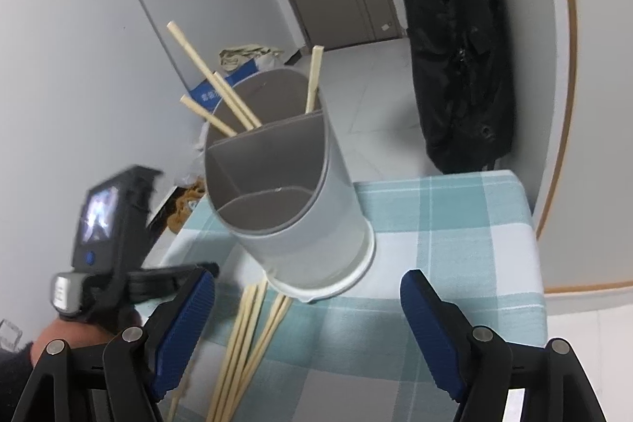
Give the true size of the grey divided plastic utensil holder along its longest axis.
about 19.9 centimetres
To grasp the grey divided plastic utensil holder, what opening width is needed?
about 10.3 centimetres
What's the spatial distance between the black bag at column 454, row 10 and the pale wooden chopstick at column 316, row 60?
about 23.2 centimetres
